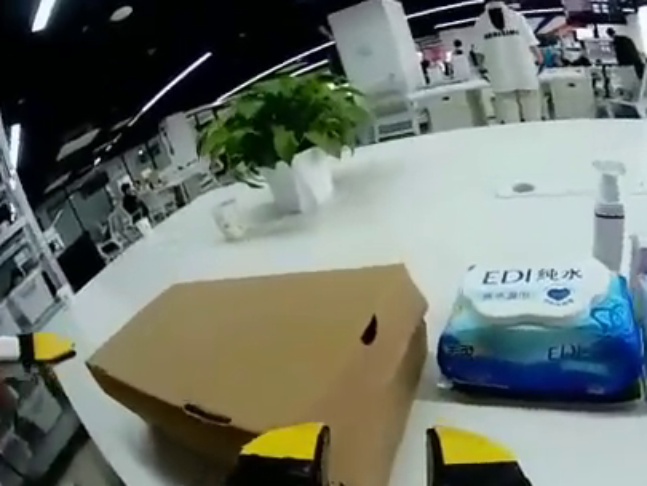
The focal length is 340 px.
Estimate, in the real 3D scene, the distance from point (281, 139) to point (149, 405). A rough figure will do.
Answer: 50 centimetres
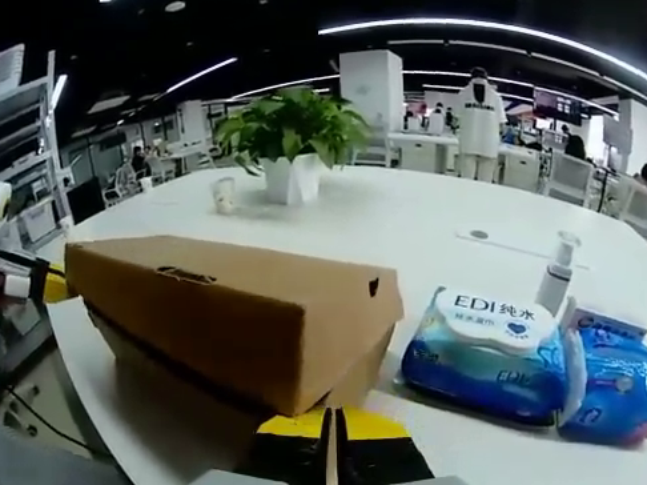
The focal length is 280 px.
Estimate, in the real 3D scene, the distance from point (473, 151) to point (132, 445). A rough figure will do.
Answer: 287 centimetres
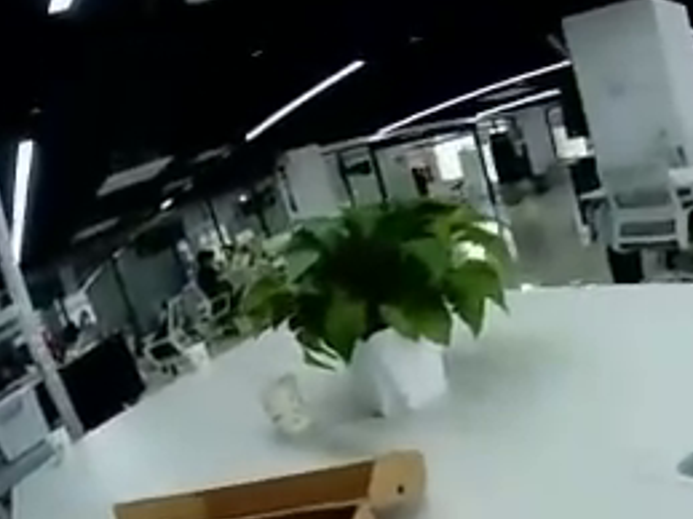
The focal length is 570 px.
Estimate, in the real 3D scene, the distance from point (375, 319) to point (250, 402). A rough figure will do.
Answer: 53 centimetres
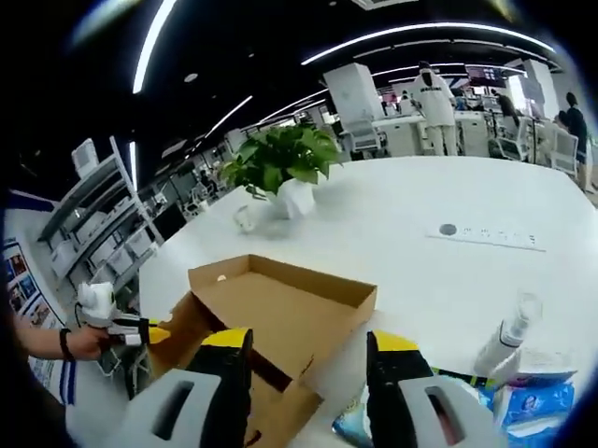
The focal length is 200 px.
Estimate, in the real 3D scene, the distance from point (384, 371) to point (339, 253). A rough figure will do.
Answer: 35 centimetres
